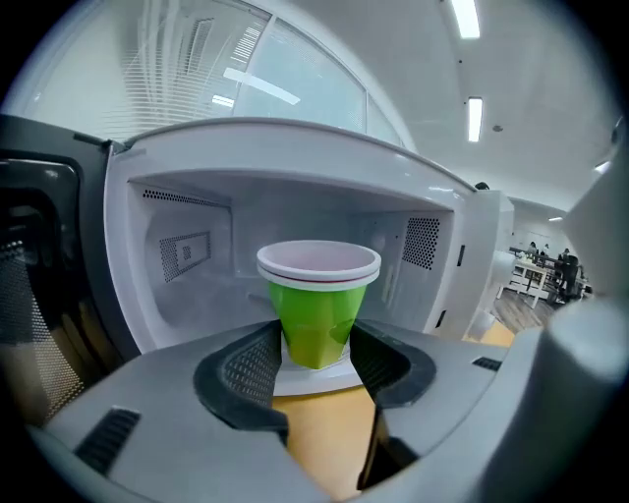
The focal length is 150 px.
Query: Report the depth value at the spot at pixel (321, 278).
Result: 6.6 centimeters
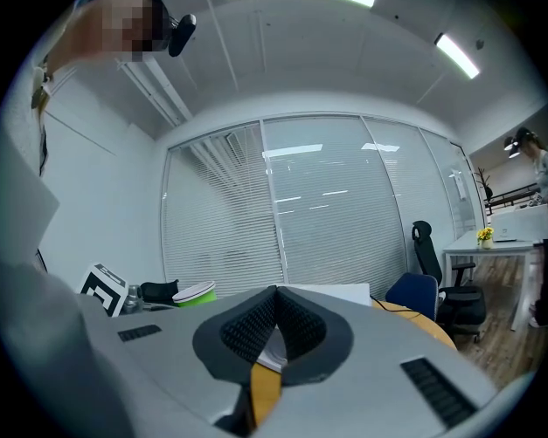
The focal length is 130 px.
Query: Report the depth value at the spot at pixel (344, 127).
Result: 115.9 centimeters
